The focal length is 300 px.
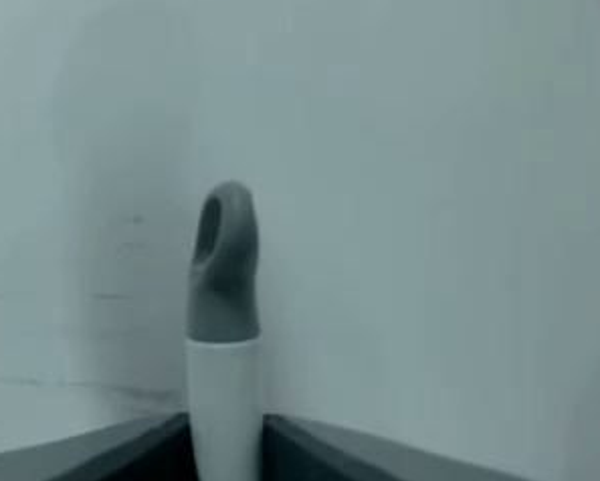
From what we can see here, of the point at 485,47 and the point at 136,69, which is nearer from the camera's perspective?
the point at 136,69

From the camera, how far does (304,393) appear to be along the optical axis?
31.4 centimetres

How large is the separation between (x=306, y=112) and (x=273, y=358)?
0.904 ft

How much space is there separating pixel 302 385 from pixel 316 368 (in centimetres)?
2.4

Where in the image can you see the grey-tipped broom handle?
(227, 389)

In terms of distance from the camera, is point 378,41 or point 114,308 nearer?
point 114,308

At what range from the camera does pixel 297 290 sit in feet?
1.056

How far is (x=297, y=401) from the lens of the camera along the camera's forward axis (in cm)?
31.2

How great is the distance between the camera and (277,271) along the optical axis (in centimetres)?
32.1

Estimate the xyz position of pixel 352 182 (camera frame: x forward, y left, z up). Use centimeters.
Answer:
(33.8, -5.8, 6.3)

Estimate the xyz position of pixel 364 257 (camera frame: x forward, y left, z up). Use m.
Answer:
(0.333, -0.070, -0.018)

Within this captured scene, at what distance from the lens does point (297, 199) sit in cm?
32.9

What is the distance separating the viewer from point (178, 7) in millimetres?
333

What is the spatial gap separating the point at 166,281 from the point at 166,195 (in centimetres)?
9.7

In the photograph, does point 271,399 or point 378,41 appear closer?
point 271,399

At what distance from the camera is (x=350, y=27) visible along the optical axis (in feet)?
1.166

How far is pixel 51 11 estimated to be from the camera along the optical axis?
12.25 inches

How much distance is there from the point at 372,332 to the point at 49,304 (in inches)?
15.08
